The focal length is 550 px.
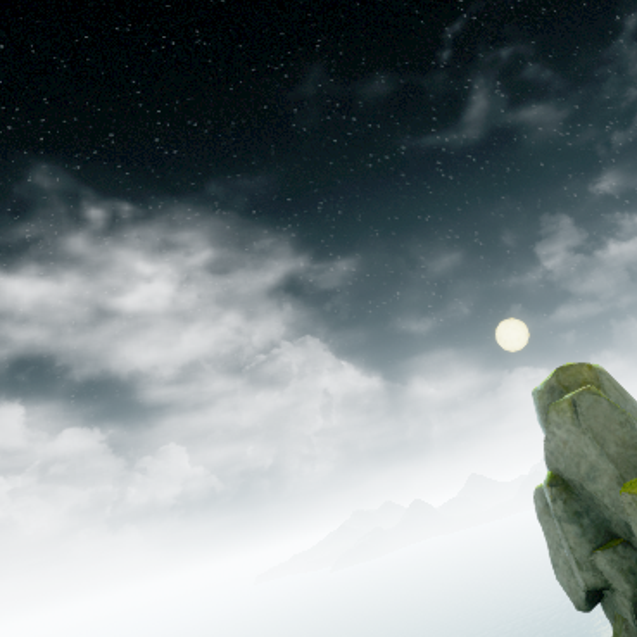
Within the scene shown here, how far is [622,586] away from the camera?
1297 cm

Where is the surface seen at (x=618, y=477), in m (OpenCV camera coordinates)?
(7.65, 4.05, 13.22)

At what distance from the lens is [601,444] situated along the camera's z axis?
13.7m

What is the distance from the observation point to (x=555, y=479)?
1475 centimetres

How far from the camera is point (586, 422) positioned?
46.0 feet

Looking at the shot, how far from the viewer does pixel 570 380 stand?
614 inches

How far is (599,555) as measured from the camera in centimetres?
1336

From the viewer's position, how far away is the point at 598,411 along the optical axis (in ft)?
46.0

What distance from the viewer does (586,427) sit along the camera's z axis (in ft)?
45.9

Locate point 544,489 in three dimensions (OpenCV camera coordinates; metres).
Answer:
(6.47, 4.85, 15.04)

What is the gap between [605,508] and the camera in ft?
44.4

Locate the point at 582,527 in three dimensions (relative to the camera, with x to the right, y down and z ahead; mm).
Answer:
(7025, 5518, 13938)
